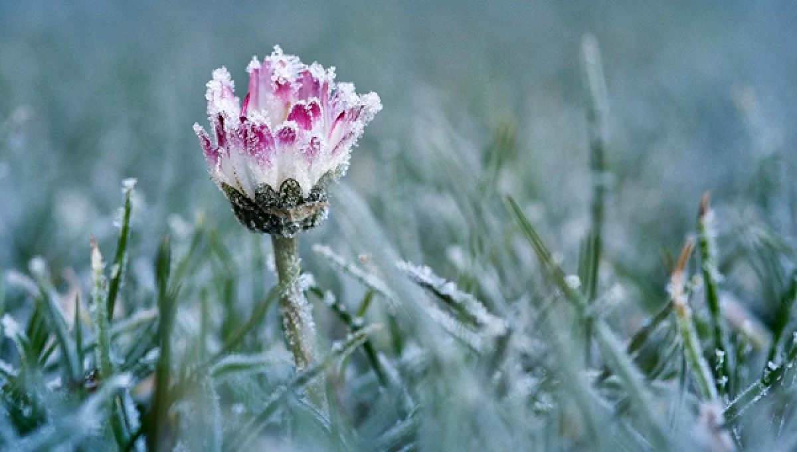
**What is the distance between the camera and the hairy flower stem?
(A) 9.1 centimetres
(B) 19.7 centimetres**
(A) 9.1 centimetres

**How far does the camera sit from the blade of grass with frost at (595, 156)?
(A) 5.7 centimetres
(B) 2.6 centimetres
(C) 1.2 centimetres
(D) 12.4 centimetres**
(D) 12.4 centimetres

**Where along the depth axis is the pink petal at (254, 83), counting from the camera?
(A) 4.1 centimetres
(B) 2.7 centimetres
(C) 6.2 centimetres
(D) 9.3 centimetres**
(D) 9.3 centimetres

